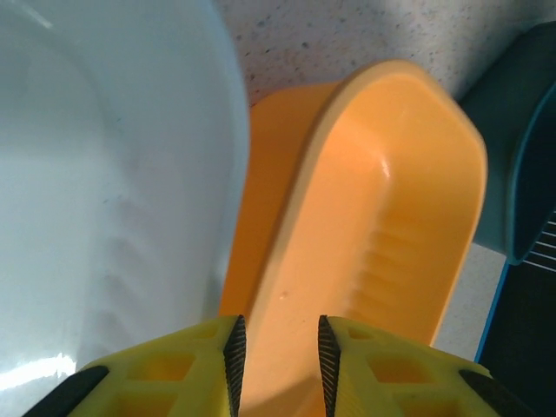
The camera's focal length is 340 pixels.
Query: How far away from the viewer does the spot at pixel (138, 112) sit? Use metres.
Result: 0.128 m.
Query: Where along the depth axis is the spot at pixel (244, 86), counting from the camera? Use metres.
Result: 0.152 m.
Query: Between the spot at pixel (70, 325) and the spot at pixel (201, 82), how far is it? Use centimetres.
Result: 10.8 cm.
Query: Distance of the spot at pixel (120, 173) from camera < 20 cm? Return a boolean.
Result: True
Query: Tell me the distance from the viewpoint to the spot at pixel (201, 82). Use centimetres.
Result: 13.7 cm.
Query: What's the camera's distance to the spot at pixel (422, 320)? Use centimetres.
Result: 20.4 cm.
